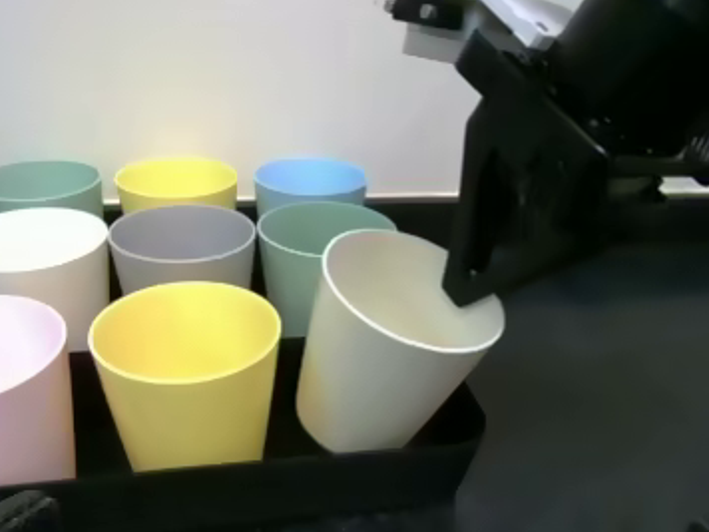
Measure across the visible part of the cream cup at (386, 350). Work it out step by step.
True size ~ 6.9 cm
Edges: (316, 289), (444, 401)
Size in the image = sqrt((444 - 316)**2 + (401 - 289)**2) = 170 px
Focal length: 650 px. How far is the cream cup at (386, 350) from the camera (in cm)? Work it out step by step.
Depth = focal length * true size / size in the image = 650 * 6.9 / 170 = 26.4 cm
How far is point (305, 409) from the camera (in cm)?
29.6
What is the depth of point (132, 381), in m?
0.227
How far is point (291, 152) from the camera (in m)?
0.475
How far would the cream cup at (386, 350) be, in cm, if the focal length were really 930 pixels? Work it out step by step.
Depth = focal length * true size / size in the image = 930 * 6.9 / 170 = 37.7 cm
